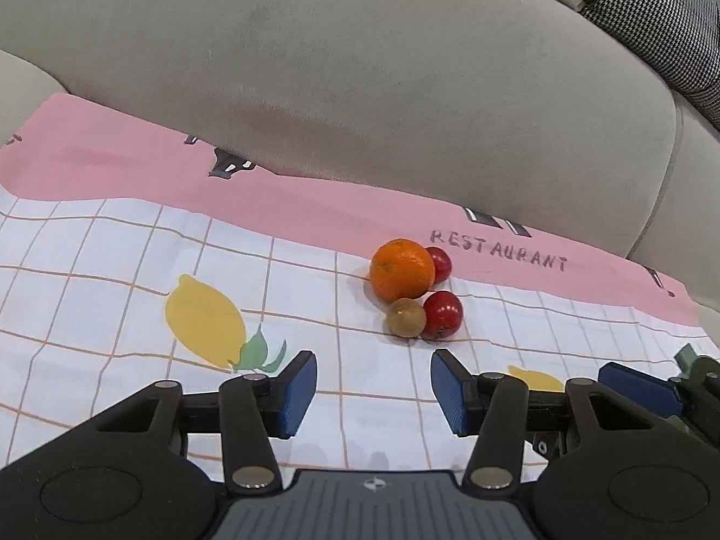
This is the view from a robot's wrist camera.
Compared to 0.021 m, is the round orange wider? Return a boolean.
=> true
How far back from the lens is the round orange in m?
=> approx. 0.27 m
Can you tell how far the lemon-print cloth at (113, 254) is from the camera in m?
=> approx. 0.22 m
Range to the yellow fruit at (204, 320) in m?
=> approx. 0.22 m
